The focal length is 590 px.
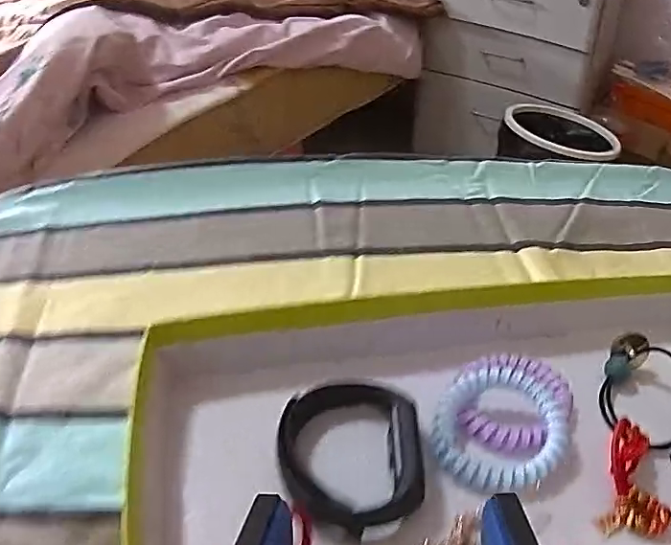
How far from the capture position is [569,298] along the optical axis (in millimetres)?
266

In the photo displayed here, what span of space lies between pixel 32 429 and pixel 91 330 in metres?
0.07

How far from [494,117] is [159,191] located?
108.0 centimetres

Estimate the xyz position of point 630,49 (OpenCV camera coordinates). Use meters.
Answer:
(0.766, -0.630, 1.365)

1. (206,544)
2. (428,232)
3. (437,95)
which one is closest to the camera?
(206,544)

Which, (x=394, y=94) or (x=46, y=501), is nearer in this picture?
(x=46, y=501)

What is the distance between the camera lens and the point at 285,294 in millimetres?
302

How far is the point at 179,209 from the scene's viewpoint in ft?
1.20

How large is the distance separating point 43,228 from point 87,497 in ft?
0.69

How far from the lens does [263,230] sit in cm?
34.7

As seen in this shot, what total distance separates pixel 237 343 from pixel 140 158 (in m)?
0.61

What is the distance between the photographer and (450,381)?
251 mm

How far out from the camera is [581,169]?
413 millimetres

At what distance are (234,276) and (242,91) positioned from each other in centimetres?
67.8

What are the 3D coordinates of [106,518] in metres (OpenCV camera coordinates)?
(-0.088, 0.089, 0.196)

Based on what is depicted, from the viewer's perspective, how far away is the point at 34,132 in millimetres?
621

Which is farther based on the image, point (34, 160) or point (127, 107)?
point (127, 107)

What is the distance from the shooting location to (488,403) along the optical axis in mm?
241

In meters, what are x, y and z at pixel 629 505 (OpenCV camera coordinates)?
(0.112, 0.087, 0.191)

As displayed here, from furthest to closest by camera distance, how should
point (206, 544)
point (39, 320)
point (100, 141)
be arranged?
point (100, 141), point (39, 320), point (206, 544)

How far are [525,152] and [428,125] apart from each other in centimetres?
38.3

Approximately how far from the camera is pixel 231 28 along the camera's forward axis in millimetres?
943

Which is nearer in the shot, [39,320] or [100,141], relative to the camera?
[39,320]
